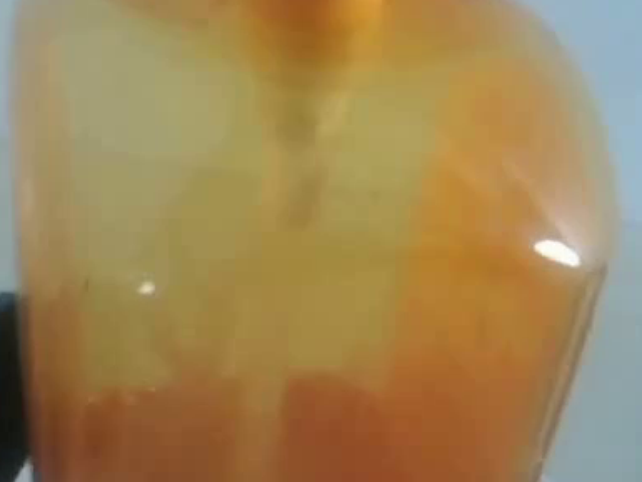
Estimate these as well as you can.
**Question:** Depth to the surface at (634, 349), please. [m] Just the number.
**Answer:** 0.376

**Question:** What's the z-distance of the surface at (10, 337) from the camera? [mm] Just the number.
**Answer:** 114

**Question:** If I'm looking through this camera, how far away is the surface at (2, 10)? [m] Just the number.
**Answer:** 0.413

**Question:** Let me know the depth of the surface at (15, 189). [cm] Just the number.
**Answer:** 44.1

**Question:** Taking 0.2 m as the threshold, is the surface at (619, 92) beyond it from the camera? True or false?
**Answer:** True

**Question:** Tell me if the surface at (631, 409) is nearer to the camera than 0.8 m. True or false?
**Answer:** True

